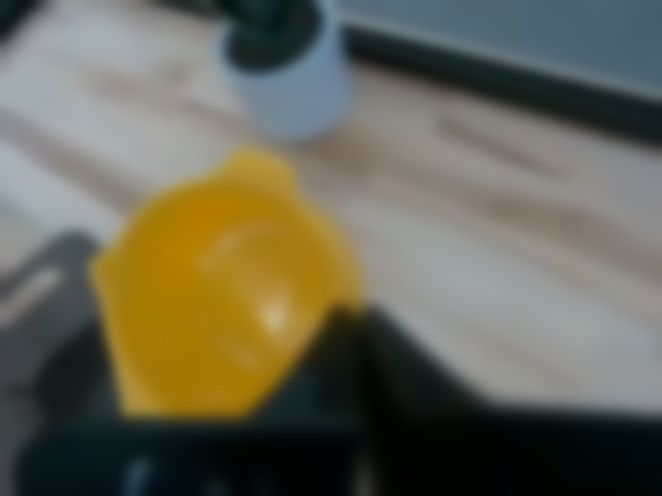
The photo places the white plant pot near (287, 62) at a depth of 321 mm.
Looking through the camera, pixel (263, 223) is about 141 mm away.
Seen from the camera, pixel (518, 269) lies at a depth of 300 mm.
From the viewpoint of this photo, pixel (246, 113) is 379 mm away.
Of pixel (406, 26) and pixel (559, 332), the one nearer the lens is pixel (559, 332).
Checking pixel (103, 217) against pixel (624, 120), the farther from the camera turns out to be pixel (103, 217).
